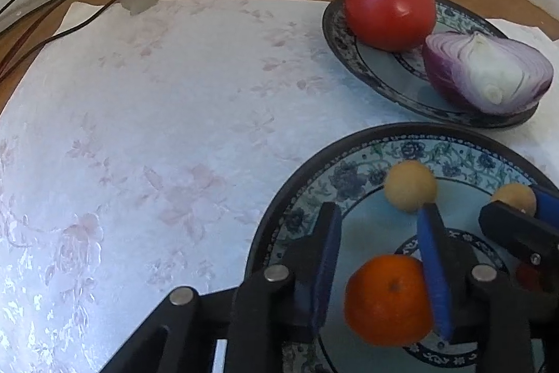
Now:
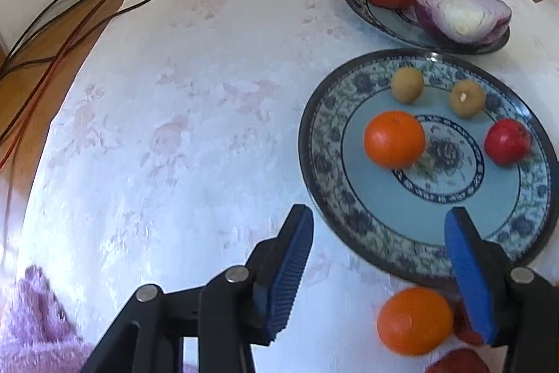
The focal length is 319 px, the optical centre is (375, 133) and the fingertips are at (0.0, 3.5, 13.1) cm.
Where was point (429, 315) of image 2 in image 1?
out of view
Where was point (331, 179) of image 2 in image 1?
[298, 354]
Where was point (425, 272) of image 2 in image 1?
out of view
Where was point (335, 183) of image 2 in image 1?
[304, 359]
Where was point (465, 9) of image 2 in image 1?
[498, 64]
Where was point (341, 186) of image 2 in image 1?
[314, 362]
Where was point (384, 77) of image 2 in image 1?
[379, 168]
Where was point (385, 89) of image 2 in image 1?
[381, 188]
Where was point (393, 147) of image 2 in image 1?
[392, 320]
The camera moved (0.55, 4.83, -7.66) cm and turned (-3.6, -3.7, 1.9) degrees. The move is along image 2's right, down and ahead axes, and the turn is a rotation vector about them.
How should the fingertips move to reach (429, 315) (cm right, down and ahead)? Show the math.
Match in image 1: out of view, so can't triangulate
Estimated depth ≈ 11.9 cm
Right of the camera ≈ 2.3 cm
Down from the camera ≈ 7.8 cm
From the fingertips = (right, down, depth) - fingertips = (2.3, 7.8, 11.9) - (0.0, 3.5, 13.1) = (2.3, 4.3, -1.2) cm
Between the fingers? no
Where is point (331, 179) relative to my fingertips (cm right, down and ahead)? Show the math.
Match in image 1: (298, 354)
Lens distortion: too large to triangulate
Estimated depth ≈ 17.4 cm
Right of the camera = (x - centre x) * depth / focal length = (331 - 375) * 17.4 / 319 = -2.4 cm
Down from the camera = (y - centre y) * depth / focal length = (179 - 133) * 17.4 / 319 = 2.5 cm
From the fingertips = (right, down, depth) - fingertips = (-2.4, 2.5, 17.4) - (0.0, 3.5, 13.1) = (-2.4, -1.0, 4.3) cm
Between the fingers? no
